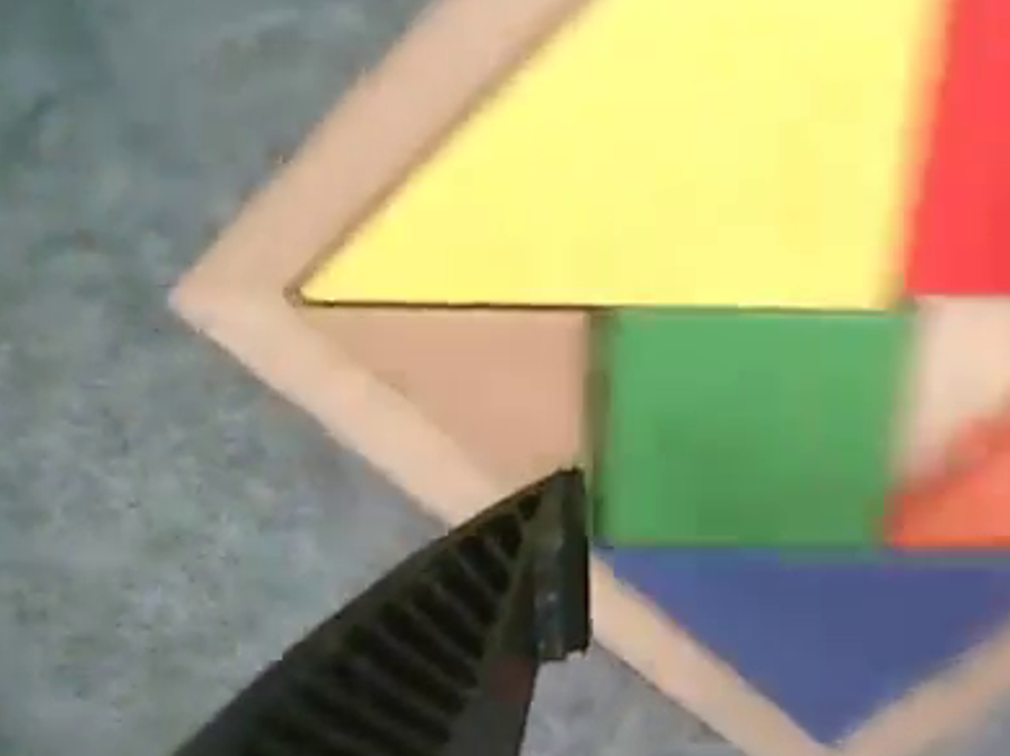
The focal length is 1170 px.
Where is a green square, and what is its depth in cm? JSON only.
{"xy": [744, 431], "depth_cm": 15.7}
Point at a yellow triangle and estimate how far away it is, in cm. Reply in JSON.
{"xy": [703, 146], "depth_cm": 14.1}
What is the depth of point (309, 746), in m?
0.089
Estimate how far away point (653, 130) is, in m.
0.140
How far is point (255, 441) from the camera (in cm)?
16.3
